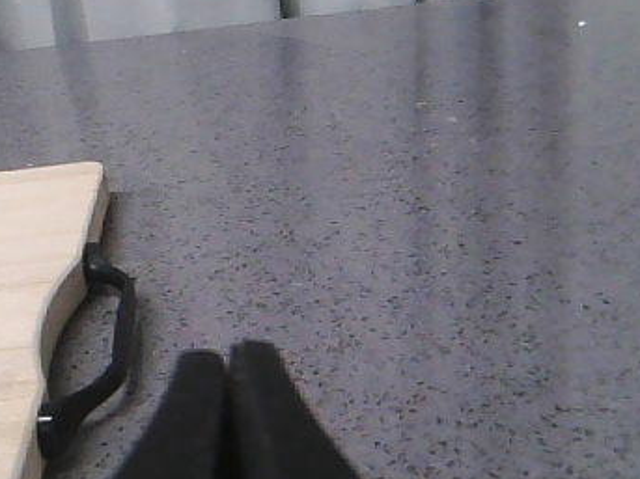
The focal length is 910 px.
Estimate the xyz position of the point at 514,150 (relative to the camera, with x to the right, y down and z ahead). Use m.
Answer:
(0.092, -0.043, 0.444)

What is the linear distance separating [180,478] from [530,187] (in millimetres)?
341

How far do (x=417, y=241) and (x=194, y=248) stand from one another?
90 millimetres

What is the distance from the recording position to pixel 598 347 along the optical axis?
296 mm

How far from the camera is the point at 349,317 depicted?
32.1cm

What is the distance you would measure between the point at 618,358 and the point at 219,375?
0.696 feet

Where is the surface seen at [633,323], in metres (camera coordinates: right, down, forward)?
(0.099, 0.026, 0.307)

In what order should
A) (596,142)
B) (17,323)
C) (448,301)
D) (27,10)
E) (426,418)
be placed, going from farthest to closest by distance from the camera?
1. (27,10)
2. (596,142)
3. (448,301)
4. (17,323)
5. (426,418)

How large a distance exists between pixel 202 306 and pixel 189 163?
0.481 feet

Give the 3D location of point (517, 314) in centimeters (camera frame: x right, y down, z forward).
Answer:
(6.5, 2.4, 31.6)

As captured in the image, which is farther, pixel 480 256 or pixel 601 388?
pixel 480 256

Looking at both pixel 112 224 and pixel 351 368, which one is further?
pixel 112 224

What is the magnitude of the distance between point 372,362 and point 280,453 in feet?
0.69

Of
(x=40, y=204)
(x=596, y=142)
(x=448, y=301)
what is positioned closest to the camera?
(x=448, y=301)

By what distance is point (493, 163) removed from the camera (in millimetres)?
432

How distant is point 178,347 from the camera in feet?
1.02

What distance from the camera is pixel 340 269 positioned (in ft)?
1.15

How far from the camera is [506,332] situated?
1.005 feet

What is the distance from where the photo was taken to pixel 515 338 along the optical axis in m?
0.30

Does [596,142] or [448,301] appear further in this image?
[596,142]

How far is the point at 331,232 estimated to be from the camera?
14.99 inches

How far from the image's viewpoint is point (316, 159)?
1.493 ft

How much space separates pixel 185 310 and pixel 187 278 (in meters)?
0.02
